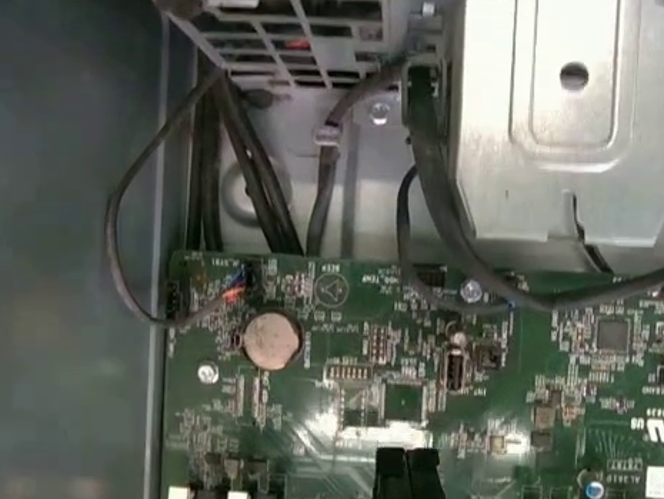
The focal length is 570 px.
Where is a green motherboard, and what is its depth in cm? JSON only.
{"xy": [564, 376], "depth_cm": 20.5}
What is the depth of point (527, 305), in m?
0.18
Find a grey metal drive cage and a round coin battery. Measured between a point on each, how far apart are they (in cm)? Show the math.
Grey metal drive cage: at (564, 77), depth ≈ 12.3 cm
Round coin battery: at (270, 342), depth ≈ 20.1 cm
Difference across the image ≈ 10.5 cm
Depth difference = 20.1 - 12.3 = 7.8 cm
Straight-line distance = √(difference across the image² + depth difference²) = √(10.5² + 7.8²) = 13.1 cm
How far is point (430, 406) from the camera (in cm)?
20.6
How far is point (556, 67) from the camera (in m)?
0.12
